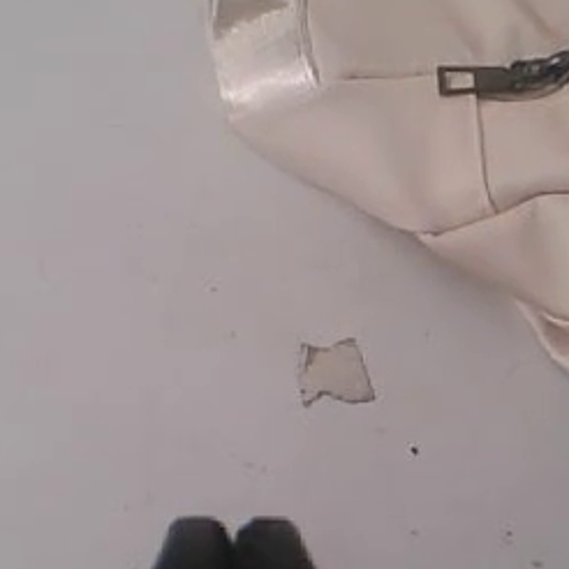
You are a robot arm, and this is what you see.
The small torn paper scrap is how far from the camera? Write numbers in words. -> three hundred twenty-one millimetres
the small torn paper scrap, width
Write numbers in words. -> twenty millimetres
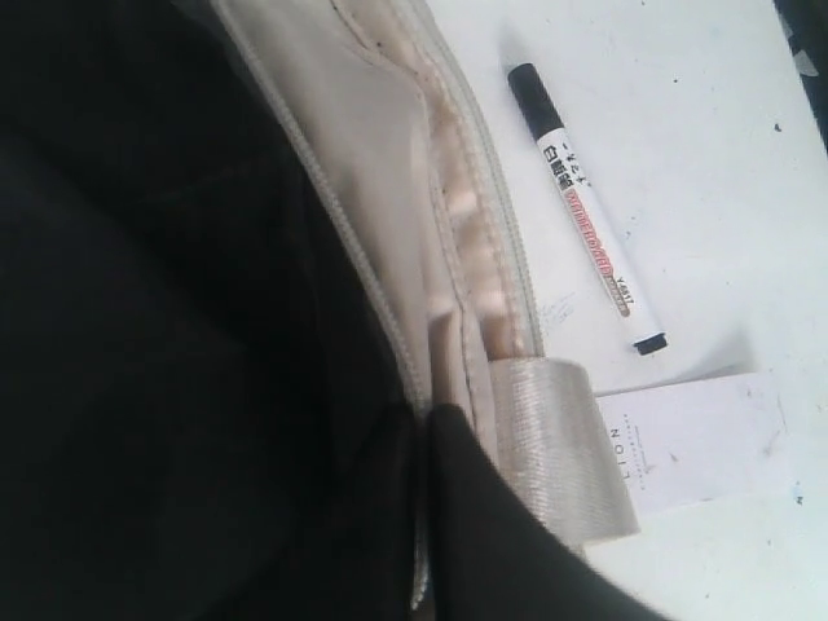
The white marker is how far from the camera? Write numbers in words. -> two hundred sixty-seven millimetres
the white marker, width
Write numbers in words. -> thirteen millimetres
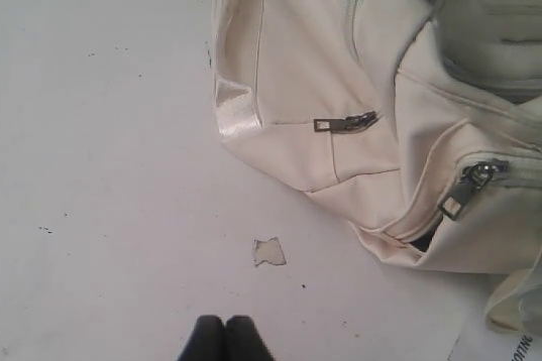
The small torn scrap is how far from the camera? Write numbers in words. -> three hundred twenty-three millimetres
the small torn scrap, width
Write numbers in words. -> twenty millimetres
